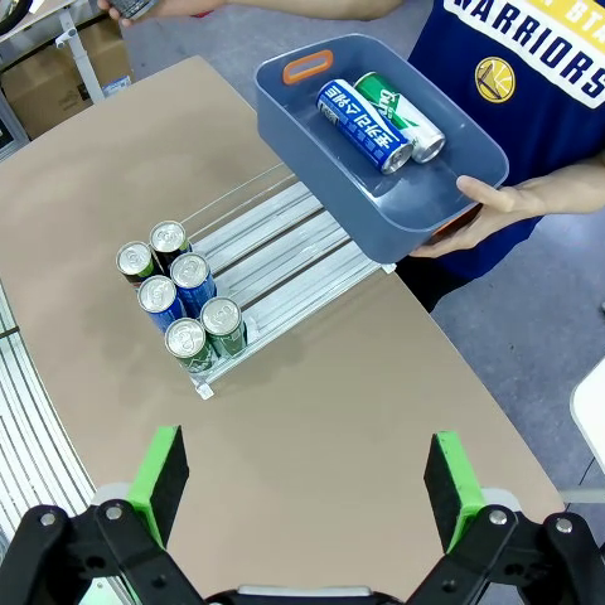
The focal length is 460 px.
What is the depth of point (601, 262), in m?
1.802
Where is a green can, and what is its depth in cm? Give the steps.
Location: (219, 315)
Edges: (208, 334), (241, 318)
Span in the image = √((241 - 208)² + (334 - 318)²) = 37 px
True span ≈ 4.6 cm
Depth = focal length × true span / span in the image = 460 × 4.6 / 37 = 57.2 cm
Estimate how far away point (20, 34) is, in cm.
164.6
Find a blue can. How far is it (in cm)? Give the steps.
Location: (192, 276)
Edges: (178, 290), (212, 277)
Span in the image = √((212 - 178)² + (290 - 277)²) = 36 px
True span ≈ 4.8 cm
Depth = focal length × true span / span in the image = 460 × 4.8 / 36 = 61.3 cm
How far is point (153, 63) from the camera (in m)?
1.995
